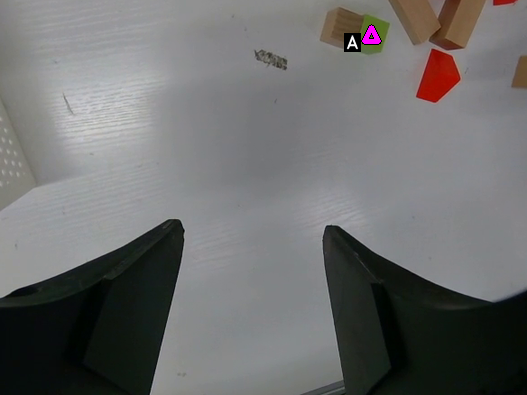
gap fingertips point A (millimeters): 235
